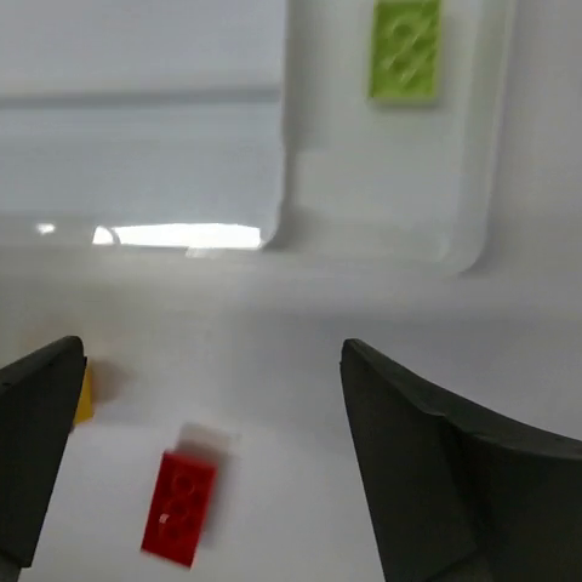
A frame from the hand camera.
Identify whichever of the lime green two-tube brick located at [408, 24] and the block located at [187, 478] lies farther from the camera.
The block
